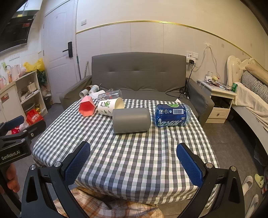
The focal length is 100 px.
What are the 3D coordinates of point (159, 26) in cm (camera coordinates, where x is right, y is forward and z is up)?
(29.6, 88.5, 102.5)

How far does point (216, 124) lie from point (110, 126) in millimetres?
1399

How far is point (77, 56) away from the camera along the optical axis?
3.425 ft

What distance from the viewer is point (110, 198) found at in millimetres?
293

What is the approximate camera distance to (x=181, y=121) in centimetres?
29.6

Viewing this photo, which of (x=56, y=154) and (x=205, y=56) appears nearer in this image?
(x=56, y=154)

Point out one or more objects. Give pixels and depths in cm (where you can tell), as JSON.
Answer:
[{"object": "grey cup", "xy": [131, 120], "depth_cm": 27.1}, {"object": "pink faceted cup", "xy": [87, 106], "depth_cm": 37.2}, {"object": "blue-labelled water bottle", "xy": [172, 115]}, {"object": "clear glass cup", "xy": [110, 96]}, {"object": "bedside cabinet", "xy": [219, 104], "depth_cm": 101.6}]

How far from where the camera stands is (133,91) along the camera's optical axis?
1146 mm

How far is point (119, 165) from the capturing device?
0.696 ft

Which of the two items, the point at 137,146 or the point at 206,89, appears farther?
the point at 206,89

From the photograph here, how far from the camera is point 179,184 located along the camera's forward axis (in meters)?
0.161

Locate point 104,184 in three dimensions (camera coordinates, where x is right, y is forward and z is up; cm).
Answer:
(-6.1, 16.8, -14.8)

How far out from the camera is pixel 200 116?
750 mm

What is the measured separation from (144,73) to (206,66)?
2.890 ft

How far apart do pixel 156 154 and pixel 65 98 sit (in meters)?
0.956

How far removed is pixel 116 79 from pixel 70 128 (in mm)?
972

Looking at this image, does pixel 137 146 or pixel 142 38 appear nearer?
pixel 137 146

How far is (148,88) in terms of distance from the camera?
1.171 m
